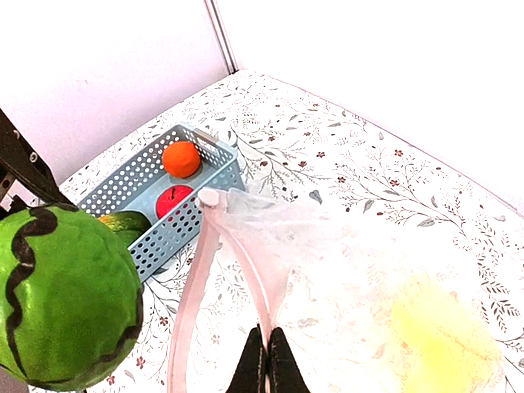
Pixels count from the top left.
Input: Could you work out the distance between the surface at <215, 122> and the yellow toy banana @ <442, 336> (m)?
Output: 0.631 m
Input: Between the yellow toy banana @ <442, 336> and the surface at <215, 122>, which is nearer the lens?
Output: the yellow toy banana @ <442, 336>
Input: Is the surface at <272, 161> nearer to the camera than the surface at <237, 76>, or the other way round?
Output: the surface at <272, 161>
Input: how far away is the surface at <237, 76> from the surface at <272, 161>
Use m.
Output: 0.441 m
